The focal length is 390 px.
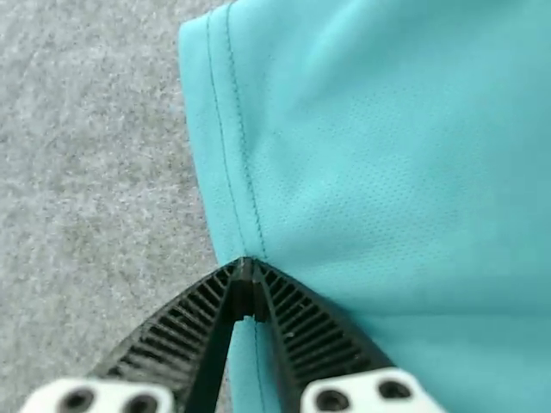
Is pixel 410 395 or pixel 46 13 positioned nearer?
pixel 410 395

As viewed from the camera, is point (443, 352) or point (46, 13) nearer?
point (443, 352)

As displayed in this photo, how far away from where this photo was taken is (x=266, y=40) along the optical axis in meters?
0.12

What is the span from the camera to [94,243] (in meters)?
0.15

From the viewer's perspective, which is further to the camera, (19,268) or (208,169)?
(19,268)

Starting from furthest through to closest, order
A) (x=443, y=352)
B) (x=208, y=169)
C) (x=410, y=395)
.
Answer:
(x=208, y=169) > (x=443, y=352) > (x=410, y=395)

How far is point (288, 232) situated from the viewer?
0.12 meters

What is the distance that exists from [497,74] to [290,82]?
0.06 meters

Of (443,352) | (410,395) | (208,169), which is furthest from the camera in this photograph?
(208,169)

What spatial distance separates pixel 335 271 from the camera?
11.1cm

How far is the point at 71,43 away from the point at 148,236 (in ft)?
0.29

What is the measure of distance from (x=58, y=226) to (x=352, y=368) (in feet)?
0.42

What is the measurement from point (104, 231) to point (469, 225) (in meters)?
0.12

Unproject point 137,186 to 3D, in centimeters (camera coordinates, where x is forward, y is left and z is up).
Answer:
(14.5, 4.7, 0.6)

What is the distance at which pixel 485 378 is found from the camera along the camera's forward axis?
0.323 feet

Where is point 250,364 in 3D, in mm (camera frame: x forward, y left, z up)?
(123, 5, -51)

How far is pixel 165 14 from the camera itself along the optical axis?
146 millimetres

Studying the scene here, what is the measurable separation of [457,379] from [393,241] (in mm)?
38

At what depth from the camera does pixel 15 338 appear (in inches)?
6.35

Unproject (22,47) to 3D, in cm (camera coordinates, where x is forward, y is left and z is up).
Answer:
(17.3, 10.7, 6.8)

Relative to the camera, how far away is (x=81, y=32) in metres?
0.16

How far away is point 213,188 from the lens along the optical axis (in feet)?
0.42

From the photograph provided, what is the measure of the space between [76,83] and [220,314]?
0.12 meters
